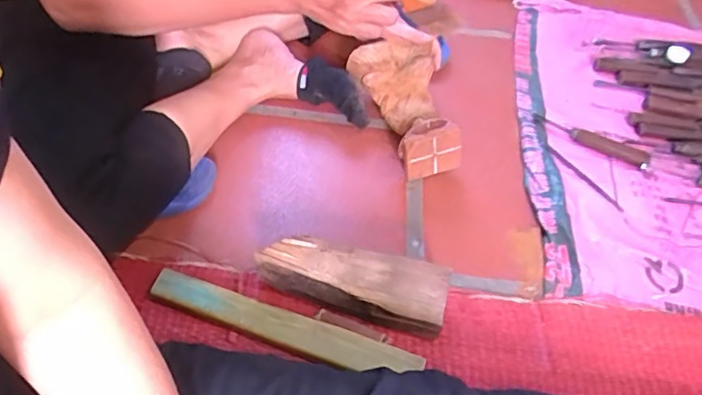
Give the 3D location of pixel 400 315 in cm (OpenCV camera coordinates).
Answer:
(4.9, 12.0, 56.9)

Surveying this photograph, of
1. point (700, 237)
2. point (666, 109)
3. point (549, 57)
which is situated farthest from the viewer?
point (549, 57)

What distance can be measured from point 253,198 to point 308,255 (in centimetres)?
14.9

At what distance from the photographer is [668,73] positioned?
35.38 inches

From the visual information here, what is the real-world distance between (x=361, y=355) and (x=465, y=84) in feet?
1.604

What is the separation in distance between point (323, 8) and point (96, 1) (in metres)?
0.228

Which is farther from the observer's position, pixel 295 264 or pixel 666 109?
pixel 666 109

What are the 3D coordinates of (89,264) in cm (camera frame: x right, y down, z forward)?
(-15.6, 4.0, 32.7)

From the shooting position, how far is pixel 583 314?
0.619 metres

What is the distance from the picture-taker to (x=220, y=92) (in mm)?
699

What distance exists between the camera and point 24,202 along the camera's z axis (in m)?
0.274

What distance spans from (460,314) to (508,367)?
74 mm

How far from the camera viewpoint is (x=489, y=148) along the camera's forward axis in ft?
2.618

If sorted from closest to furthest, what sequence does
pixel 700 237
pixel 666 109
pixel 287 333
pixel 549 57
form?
pixel 287 333 < pixel 700 237 < pixel 666 109 < pixel 549 57

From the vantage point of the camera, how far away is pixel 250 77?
743 millimetres

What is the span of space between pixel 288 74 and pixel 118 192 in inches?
12.34

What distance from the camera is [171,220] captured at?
0.647 m

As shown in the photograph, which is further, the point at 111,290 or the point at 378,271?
the point at 378,271

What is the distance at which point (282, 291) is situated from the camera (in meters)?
0.598

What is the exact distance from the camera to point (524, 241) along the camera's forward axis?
682mm

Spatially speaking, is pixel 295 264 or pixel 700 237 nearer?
pixel 295 264

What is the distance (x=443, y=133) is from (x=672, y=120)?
14.59 inches

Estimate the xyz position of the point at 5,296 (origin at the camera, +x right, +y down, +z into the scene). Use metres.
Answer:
(-0.178, 0.051, 0.280)
